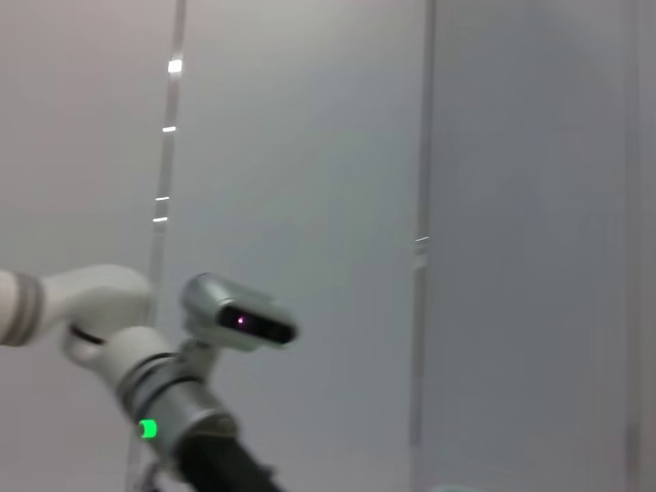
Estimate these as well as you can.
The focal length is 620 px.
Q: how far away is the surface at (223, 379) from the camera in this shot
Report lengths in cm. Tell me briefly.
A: The z-distance from the camera to the surface at (223, 379) is 83.9 centimeters.
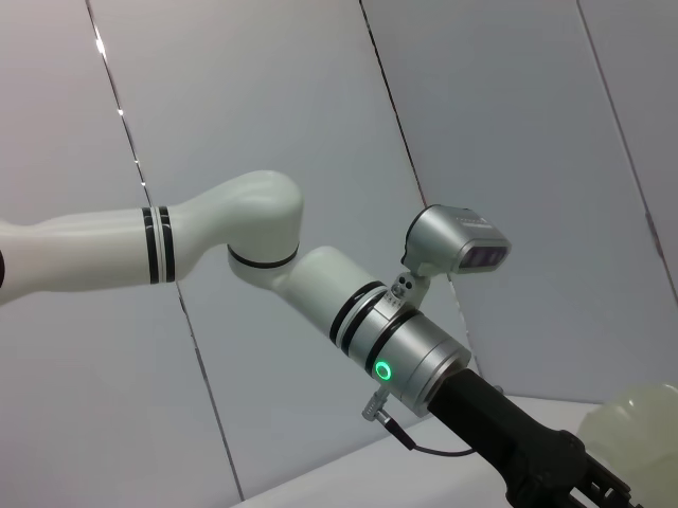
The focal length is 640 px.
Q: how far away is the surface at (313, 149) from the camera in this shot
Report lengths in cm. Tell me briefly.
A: The z-distance from the camera to the surface at (313, 149) is 95.7 centimeters.
